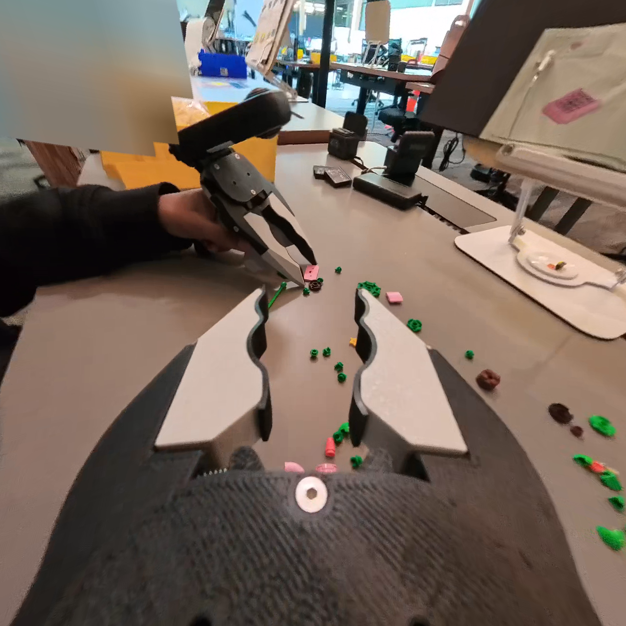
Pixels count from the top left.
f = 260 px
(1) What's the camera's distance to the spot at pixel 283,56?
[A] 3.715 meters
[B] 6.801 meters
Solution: [A] 3.715 meters
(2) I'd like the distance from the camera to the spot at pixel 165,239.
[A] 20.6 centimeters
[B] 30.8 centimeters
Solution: [B] 30.8 centimeters
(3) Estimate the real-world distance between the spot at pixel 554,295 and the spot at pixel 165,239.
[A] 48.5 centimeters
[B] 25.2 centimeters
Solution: [A] 48.5 centimeters
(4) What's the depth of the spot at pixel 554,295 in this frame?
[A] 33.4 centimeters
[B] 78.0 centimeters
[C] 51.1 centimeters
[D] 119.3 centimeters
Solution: [A] 33.4 centimeters
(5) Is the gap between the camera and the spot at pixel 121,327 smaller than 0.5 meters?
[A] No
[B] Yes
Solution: [B] Yes
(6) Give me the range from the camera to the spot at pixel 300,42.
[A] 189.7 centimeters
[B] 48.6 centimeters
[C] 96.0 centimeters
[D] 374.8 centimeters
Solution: [D] 374.8 centimeters
